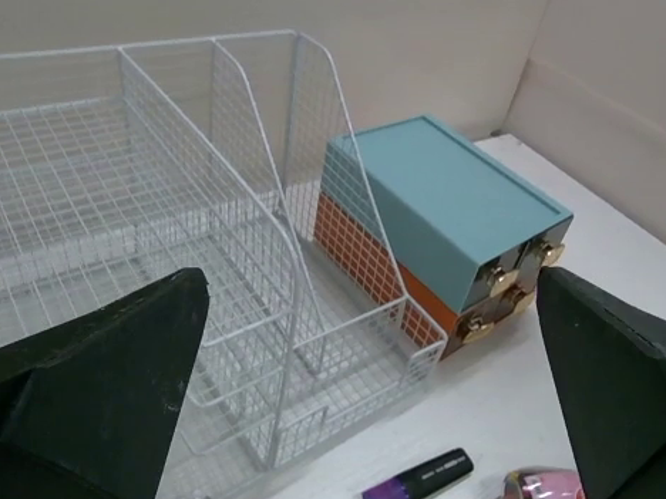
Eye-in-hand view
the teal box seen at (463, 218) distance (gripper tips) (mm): 416
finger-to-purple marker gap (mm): 383
